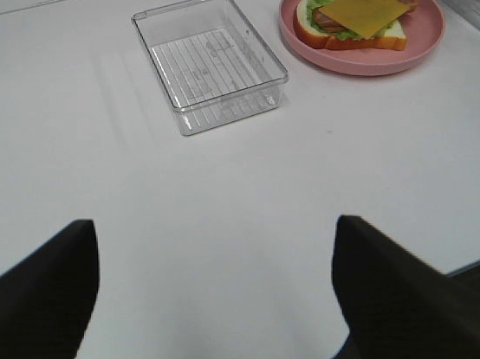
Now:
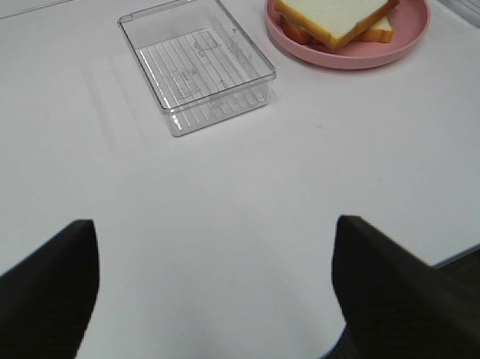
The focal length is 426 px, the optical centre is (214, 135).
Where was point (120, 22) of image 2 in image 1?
[133, 20]
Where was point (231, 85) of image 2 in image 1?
[243, 86]
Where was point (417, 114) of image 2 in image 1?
[428, 124]
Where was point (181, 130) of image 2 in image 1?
[191, 129]
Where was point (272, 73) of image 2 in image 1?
[284, 77]
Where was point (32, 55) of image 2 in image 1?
[45, 49]
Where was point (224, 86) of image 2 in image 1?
[236, 87]
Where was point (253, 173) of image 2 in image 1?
[261, 175]
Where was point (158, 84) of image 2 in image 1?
[169, 82]
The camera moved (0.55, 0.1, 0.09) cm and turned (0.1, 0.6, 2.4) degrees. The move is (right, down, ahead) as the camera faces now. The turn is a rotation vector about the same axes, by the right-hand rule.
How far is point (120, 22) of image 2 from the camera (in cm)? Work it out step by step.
In image 1: (133, 20)
Lens distortion: small
With the camera's turn undone = (133, 20) rotated by (-0.1, -0.6, -2.4) degrees = (124, 24)
Disparity in x = 124 - 120 = 4 px, too small to triangulate
Estimated depth ~ 54.4 cm
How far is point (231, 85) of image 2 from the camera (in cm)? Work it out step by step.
In image 1: (243, 86)
Lens distortion: small
With the camera's turn undone = (243, 86) rotated by (-0.1, -0.6, -2.4) degrees = (236, 86)
Disparity in x = 236 - 231 = 5 px, too small to triangulate
Estimated depth ~ 52.4 cm
